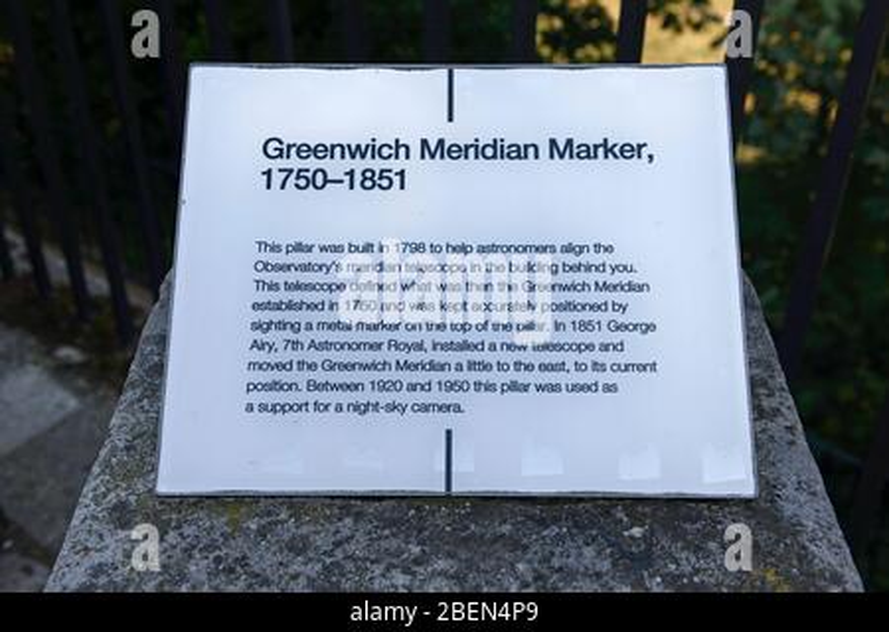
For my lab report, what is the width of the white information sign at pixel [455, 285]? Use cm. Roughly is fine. The white information sign at pixel [455, 285]: about 35 centimetres.
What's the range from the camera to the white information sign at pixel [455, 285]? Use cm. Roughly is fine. Roughly 95 centimetres from the viewpoint.
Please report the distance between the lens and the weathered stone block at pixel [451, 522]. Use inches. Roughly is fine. 37 inches from the camera.
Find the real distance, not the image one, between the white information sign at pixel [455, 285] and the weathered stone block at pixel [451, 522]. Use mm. I get 147 millimetres.
